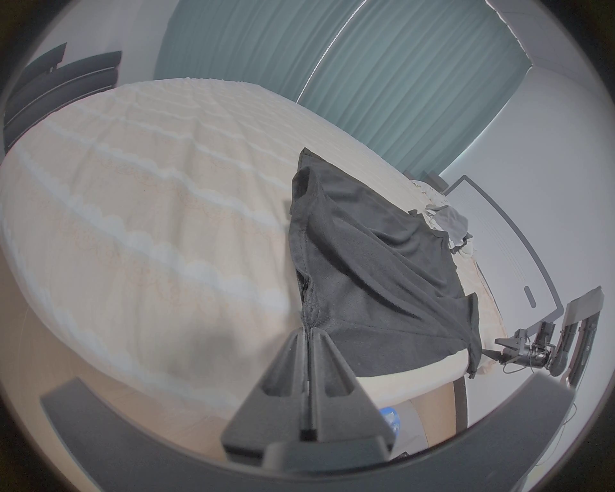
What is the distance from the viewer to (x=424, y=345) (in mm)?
161

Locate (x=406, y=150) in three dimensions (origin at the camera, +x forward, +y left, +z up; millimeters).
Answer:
(1428, -1037, 1005)

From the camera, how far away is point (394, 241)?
0.264 m

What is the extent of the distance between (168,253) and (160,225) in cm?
2.6

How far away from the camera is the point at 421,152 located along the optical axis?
4.664 ft

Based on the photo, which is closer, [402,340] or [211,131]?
[402,340]

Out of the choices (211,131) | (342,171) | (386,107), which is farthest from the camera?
(386,107)

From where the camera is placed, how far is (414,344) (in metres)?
0.154

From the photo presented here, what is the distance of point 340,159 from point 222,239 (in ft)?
1.399

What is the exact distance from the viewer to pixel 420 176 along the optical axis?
5.405ft

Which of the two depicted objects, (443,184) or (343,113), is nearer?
(343,113)

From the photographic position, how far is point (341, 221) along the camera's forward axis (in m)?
0.206

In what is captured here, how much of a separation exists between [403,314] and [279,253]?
160mm

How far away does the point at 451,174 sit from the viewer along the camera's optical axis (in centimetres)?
146.3

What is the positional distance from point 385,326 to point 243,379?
13.6 centimetres

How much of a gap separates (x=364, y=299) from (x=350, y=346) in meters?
0.049

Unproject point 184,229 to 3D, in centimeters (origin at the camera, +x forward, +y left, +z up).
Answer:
(11.0, 9.4, 1.3)

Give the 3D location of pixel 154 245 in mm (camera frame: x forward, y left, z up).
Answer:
(91, 106, 1)

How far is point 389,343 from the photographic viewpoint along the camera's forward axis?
0.140m

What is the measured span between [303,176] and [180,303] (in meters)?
0.162

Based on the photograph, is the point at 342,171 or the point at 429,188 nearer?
the point at 342,171

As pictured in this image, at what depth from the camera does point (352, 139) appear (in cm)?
96.1

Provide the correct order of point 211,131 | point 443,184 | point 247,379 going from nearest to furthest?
1. point 247,379
2. point 211,131
3. point 443,184
